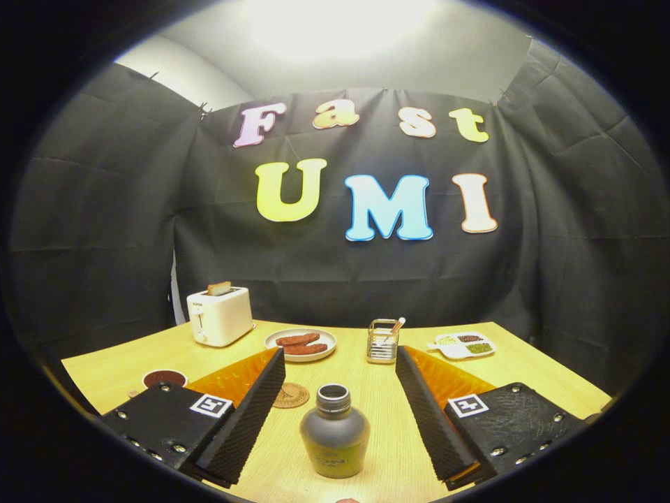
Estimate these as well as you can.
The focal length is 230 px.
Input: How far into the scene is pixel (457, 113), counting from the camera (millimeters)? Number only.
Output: 804
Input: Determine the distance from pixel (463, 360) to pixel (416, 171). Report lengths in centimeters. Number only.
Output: 75.5
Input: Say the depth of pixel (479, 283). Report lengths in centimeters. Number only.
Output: 70.7
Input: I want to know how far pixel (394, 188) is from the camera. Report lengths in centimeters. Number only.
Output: 80.7
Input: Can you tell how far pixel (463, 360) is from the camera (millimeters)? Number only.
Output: 404
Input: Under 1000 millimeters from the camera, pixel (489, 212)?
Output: Yes
